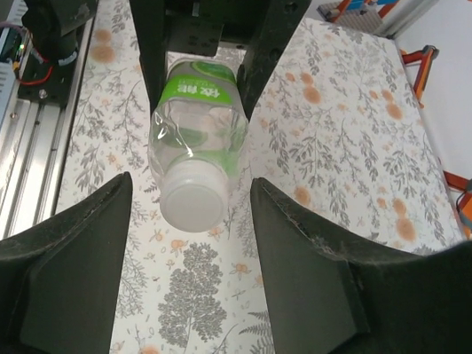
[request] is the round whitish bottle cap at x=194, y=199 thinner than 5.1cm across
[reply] yep
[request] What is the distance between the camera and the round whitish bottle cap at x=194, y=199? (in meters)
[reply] 0.16m
